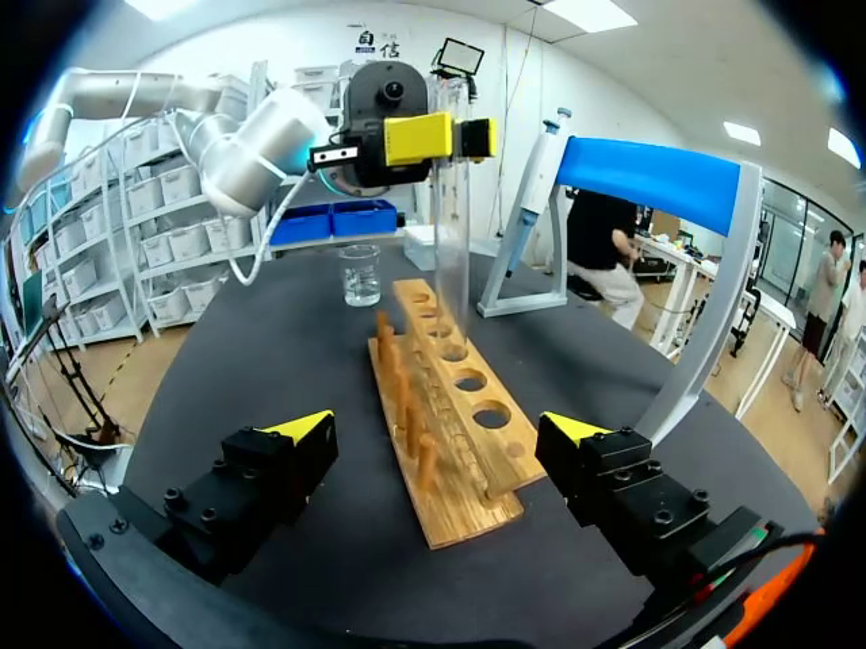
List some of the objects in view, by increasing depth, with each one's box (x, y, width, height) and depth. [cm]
1. glass beaker: [338, 245, 42, 62], 40.6 cm
2. white storage bin: [403, 224, 33, 48], 55.1 cm
3. white storage bin: [292, 81, 46, 30], 129.6 cm
4. white storage bin: [203, 215, 49, 38], 143.5 cm
5. white storage bin: [183, 277, 39, 35], 151.4 cm
6. blue plastic bin: [269, 204, 63, 42], 155.8 cm
7. blue plastic bin: [332, 200, 64, 37], 165.6 cm

